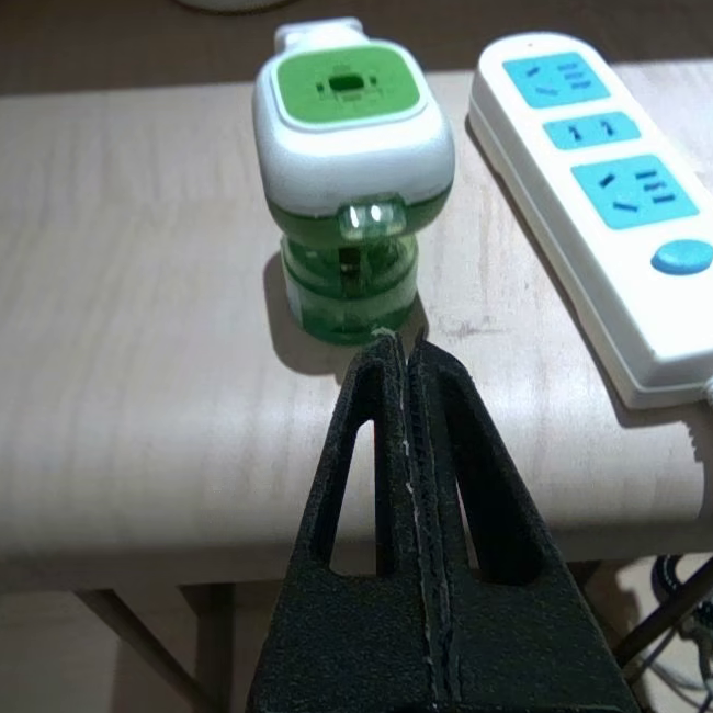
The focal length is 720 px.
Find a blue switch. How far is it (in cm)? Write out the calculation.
Location: (553, 78)
Endpoints: (516, 85), (595, 75)
Apparent size = √((595 - 516)² + (85 - 75)²) = 80 px
Physical size ≈ 3.1 cm
Depth = focal length · physical size / apparent size = 720 · 3.1 / 80 = 27.9 cm
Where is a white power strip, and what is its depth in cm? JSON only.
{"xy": [689, 314], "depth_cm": 20.8}
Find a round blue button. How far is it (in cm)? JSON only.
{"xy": [685, 257], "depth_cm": 21.6}
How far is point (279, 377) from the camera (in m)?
0.236
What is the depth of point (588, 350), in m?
0.237
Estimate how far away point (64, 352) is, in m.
0.243
